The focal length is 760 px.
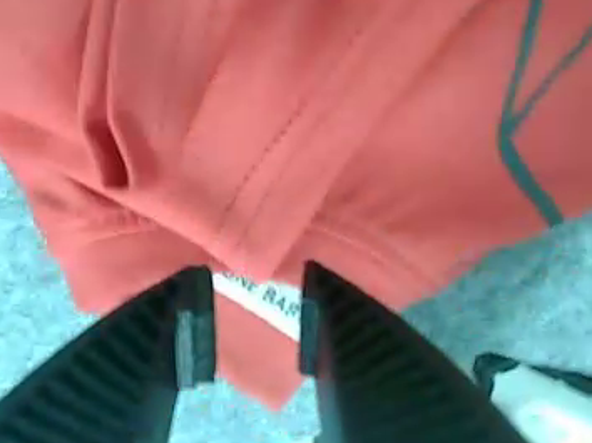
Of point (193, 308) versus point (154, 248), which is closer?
point (193, 308)

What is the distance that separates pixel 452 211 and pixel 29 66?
3.80 inches

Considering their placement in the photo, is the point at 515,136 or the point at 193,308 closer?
the point at 193,308

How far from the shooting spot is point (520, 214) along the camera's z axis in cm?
18.1

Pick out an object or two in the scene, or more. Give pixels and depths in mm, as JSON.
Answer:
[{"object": "red shirt", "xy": [363, 15], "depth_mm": 148}]

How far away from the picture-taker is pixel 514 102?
6.64 inches

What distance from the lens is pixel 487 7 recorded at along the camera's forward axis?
0.157 metres

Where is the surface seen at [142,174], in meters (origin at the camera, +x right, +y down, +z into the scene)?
(-0.031, -0.009, 0.153)

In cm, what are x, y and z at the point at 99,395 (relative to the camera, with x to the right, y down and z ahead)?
(-2.5, 2.2, 9.8)

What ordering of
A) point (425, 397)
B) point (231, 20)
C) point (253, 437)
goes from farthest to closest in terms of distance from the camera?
point (253, 437), point (231, 20), point (425, 397)

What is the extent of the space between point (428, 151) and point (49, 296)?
93mm

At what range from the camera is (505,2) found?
159 millimetres

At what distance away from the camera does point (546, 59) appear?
0.551 feet

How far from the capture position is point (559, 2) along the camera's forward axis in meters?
0.163

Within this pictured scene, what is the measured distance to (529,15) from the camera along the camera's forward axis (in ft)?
0.532

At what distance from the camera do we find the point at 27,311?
0.177 m

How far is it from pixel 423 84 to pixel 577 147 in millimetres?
44
